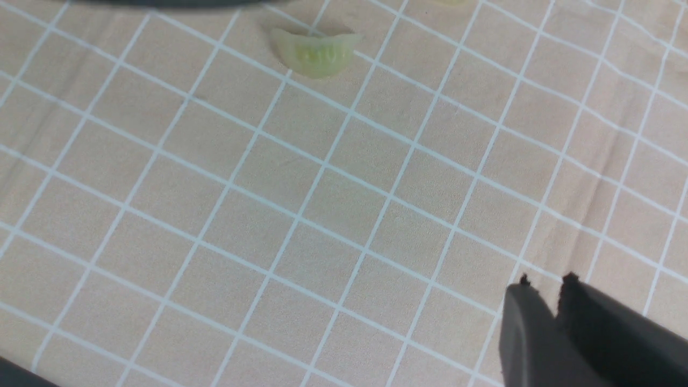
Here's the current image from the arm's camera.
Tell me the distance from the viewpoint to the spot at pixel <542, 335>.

It's 0.089 metres away.

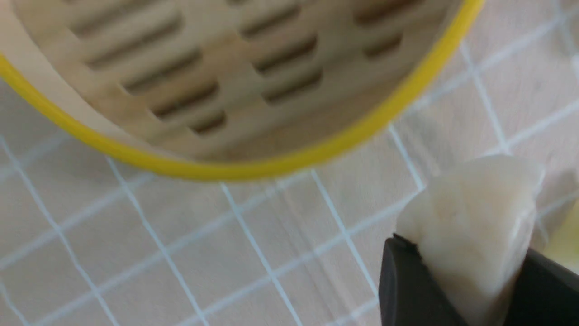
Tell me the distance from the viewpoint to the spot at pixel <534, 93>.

It's 0.205 metres away.

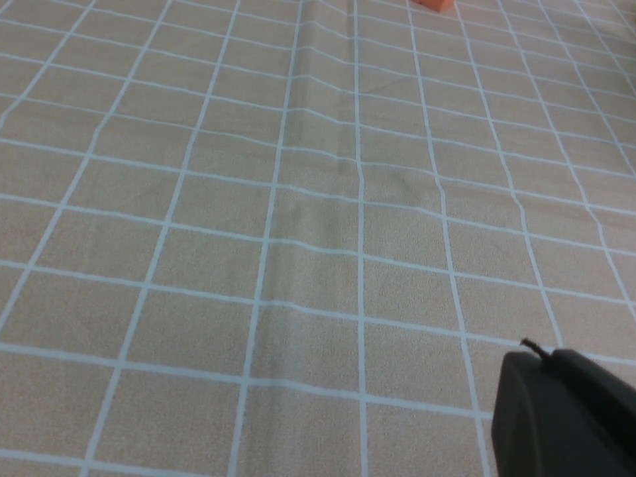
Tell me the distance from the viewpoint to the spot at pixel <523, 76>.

It's 0.504 metres away.

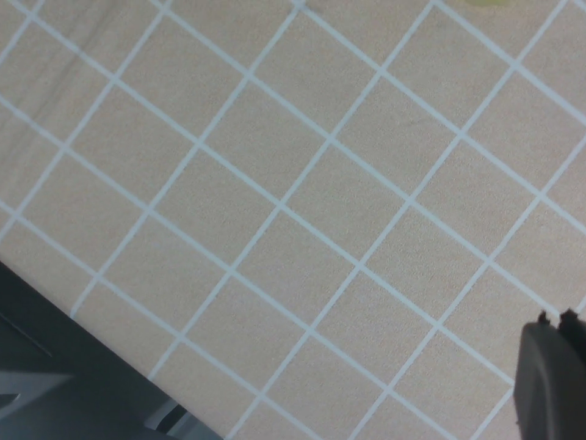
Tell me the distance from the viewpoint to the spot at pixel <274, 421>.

It's 0.278 metres away.

